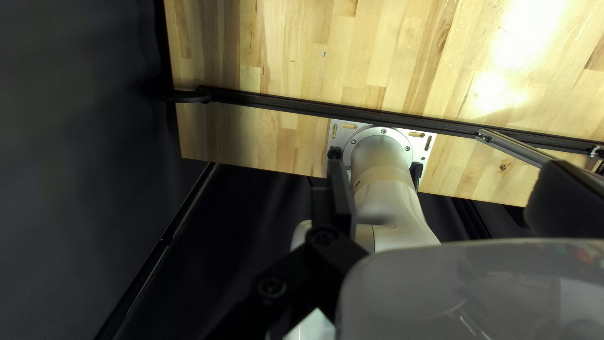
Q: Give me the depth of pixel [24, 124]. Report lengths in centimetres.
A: 41.0
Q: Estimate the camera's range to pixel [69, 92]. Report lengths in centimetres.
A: 46.8
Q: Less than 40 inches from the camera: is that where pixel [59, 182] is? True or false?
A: True
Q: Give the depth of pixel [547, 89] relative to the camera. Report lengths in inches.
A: 20.8
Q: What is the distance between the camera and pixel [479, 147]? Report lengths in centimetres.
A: 59.5
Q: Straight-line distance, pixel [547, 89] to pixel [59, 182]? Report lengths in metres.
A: 0.747
